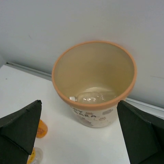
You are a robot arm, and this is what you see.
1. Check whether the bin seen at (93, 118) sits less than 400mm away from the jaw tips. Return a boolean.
true
